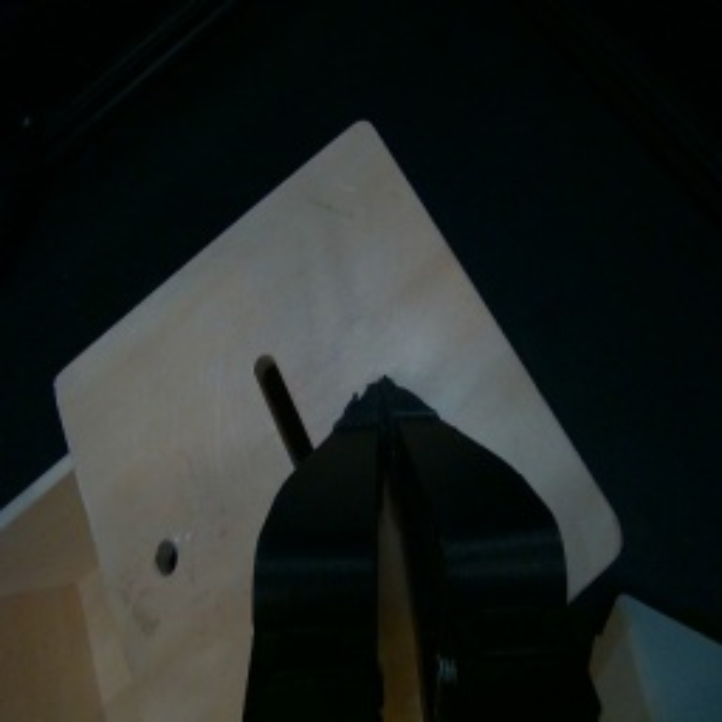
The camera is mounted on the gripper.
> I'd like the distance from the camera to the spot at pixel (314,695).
around 6.5 centimetres
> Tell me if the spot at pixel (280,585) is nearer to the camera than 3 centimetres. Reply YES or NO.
NO
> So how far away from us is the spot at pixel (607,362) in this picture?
around 22.7 centimetres
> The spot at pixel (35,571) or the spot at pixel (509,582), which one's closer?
the spot at pixel (509,582)
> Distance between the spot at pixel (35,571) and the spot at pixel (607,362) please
around 33.5 centimetres
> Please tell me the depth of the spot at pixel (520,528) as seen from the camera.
around 7.4 centimetres
